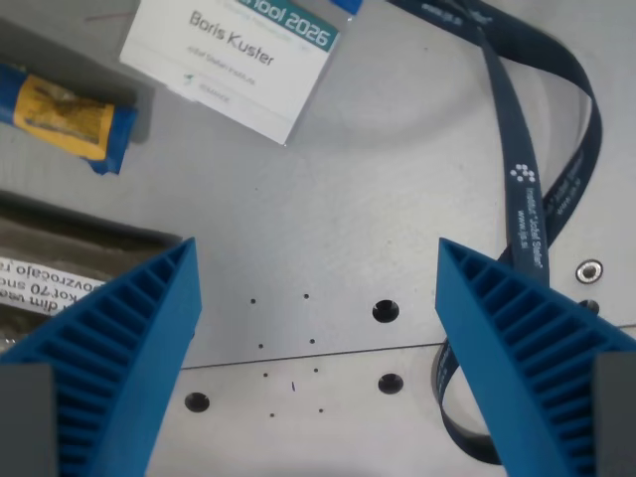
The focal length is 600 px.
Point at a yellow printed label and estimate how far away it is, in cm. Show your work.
Position in the image: (74, 123)
Edges: (55, 144), (74, 93)
Size in the image = √((74 − 55)² + (144 − 93)²) = 54 px
Actual size ≈ 3.0 cm
Depth = focal length × actual size / size in the image = 600 × 3.0 / 54 = 33.3 cm
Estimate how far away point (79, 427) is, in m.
0.094
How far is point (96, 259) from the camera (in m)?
0.378
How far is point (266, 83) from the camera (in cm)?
34.2
